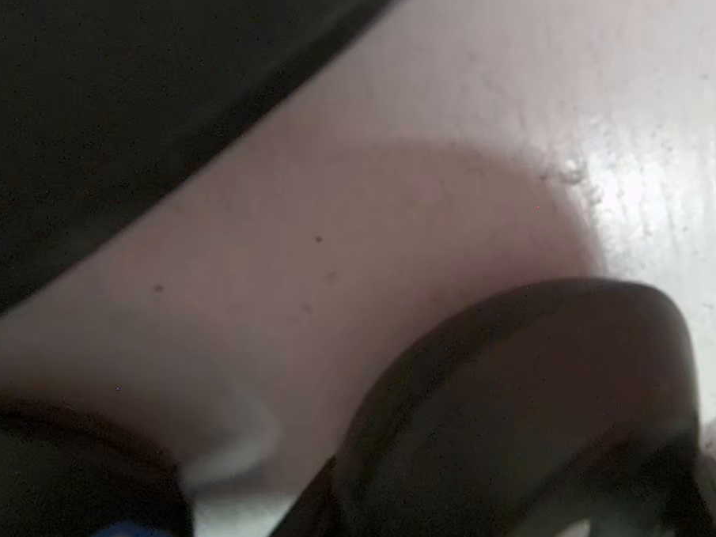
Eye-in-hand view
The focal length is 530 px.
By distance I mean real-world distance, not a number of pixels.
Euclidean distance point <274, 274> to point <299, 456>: 3.4 cm
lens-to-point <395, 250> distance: 8.6 cm
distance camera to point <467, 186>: 8.1 cm
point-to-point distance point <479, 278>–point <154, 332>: 4.8 cm
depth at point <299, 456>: 10.4 cm
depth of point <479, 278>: 8.9 cm
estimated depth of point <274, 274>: 8.7 cm
